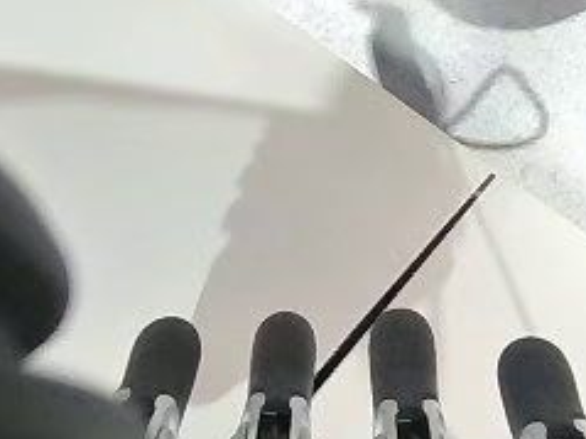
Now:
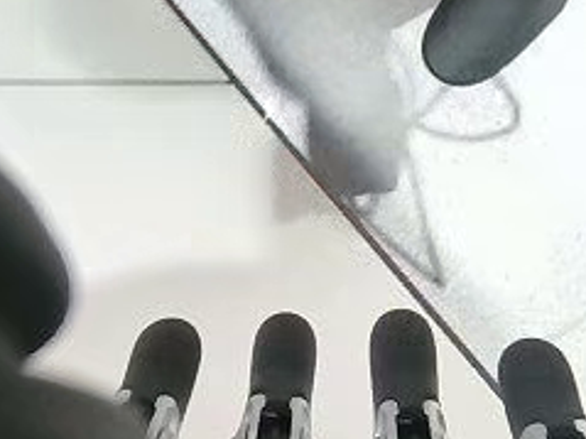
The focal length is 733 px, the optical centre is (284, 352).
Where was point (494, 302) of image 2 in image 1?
out of view
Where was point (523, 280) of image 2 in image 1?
out of view
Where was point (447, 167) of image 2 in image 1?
out of view
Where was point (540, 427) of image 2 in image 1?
on the gripper
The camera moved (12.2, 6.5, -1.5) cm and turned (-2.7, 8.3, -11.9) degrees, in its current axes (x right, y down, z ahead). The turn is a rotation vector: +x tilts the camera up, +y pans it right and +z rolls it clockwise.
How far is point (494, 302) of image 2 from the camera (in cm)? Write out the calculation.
In image 1: out of view, so can't triangulate
Depth ≈ 58.6 cm
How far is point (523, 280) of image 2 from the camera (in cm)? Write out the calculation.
In image 1: out of view, so can't triangulate
Depth ≈ 57.4 cm
